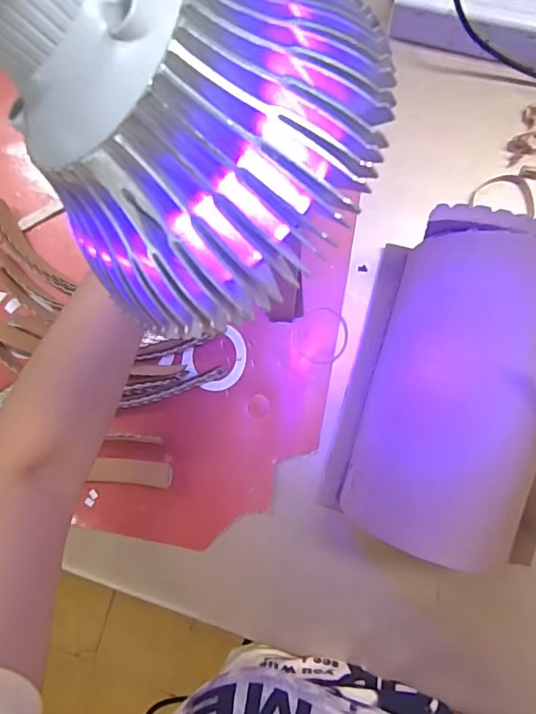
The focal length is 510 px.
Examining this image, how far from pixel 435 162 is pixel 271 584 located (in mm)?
360

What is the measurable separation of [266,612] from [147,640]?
0.942m

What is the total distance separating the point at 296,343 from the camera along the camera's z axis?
0.405 metres

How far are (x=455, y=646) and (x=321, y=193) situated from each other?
391 mm

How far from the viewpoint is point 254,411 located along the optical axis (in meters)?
0.407

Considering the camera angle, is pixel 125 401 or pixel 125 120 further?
pixel 125 401

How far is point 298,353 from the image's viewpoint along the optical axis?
404 millimetres

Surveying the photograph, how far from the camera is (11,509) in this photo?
0.271m

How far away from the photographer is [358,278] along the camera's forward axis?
1.332ft

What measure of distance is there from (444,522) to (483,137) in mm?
298

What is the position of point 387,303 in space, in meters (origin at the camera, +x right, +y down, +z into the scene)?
(0.091, -0.039, 0.386)

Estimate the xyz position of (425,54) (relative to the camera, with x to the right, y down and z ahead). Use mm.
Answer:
(123, -236, 412)

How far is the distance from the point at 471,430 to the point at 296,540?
0.593 ft

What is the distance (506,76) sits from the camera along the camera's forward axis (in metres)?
0.397

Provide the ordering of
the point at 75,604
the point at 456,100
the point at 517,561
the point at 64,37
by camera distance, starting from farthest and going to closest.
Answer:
the point at 75,604, the point at 456,100, the point at 517,561, the point at 64,37

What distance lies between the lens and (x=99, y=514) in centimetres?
42.2

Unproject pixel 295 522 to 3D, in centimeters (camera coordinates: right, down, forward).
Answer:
(2.2, 13.3, 39.4)

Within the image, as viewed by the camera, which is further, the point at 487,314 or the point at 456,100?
the point at 456,100

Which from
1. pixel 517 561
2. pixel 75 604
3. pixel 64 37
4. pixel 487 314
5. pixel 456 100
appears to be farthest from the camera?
pixel 75 604

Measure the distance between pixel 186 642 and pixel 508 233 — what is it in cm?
119.6

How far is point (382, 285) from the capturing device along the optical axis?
0.392 m

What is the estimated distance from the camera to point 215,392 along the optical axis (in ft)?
1.360
